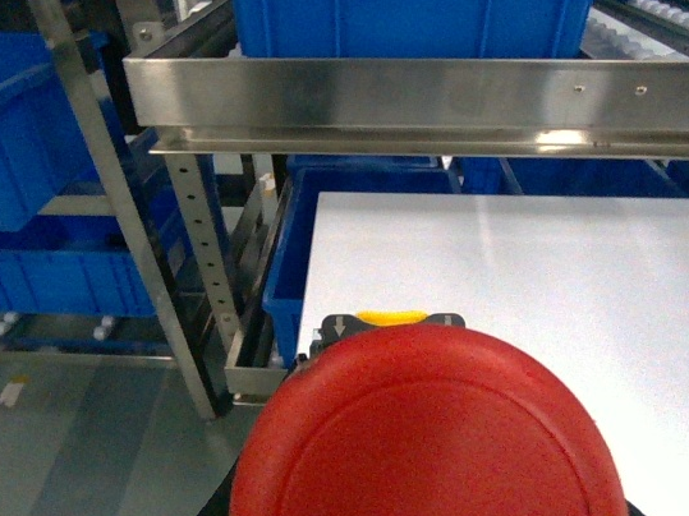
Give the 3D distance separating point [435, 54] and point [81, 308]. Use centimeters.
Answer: 95.3
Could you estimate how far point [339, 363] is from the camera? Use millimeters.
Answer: 78
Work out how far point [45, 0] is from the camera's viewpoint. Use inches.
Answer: 22.2
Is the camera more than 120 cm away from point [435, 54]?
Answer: no
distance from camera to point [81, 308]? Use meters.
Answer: 1.113
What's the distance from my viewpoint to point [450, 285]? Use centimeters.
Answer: 52.4
